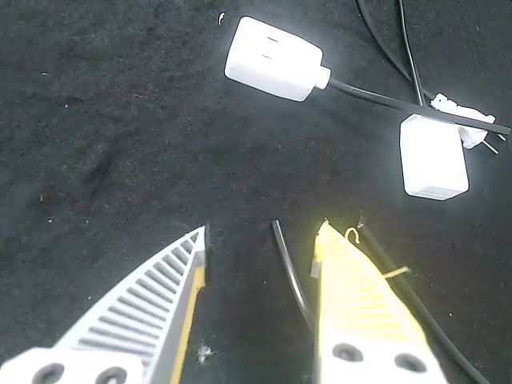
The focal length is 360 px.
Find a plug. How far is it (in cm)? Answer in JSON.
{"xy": [269, 59], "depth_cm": 19.5}
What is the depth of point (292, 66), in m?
0.20
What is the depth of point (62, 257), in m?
0.16
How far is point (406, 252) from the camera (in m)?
0.20
